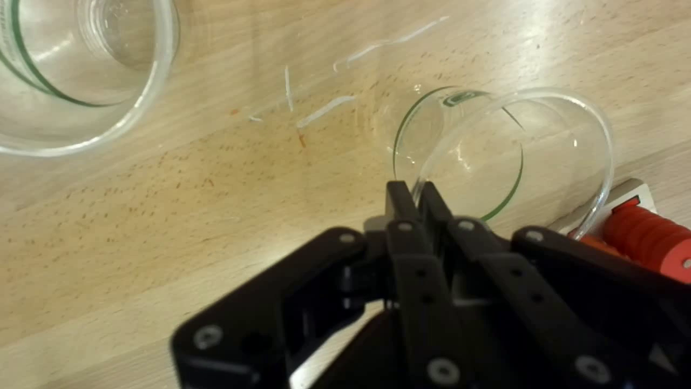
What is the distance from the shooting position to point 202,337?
0.083 meters

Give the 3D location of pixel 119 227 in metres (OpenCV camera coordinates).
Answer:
(-0.157, 0.026, 0.270)

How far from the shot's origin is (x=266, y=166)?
10.46 inches

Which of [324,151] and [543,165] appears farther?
[543,165]

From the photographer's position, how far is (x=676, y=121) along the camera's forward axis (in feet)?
0.943

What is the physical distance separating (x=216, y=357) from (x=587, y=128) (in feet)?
0.964

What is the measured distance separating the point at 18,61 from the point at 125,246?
0.418 ft

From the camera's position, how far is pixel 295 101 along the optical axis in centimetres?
25.3

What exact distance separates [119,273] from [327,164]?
0.554 ft

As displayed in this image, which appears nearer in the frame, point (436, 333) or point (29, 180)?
point (436, 333)

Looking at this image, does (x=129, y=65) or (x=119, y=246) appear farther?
(x=119, y=246)

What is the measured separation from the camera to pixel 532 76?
0.264 meters

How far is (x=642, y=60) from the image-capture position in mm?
269

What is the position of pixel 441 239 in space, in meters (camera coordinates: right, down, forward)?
(0.032, 0.017, 0.138)

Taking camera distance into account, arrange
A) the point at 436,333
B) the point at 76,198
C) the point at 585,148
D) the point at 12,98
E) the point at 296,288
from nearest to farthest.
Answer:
1. the point at 436,333
2. the point at 296,288
3. the point at 12,98
4. the point at 76,198
5. the point at 585,148

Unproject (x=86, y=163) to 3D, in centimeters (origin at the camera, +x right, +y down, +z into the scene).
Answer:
(-16.8, -1.7, 25.2)

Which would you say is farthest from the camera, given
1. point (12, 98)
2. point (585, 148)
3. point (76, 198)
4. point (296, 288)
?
point (585, 148)

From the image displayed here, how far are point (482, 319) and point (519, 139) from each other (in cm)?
21.6

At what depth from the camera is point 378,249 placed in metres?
0.127

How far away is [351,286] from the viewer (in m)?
0.120

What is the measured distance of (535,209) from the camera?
0.984ft

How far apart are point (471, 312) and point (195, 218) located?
22.3cm

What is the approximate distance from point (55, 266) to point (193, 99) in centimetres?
15.6
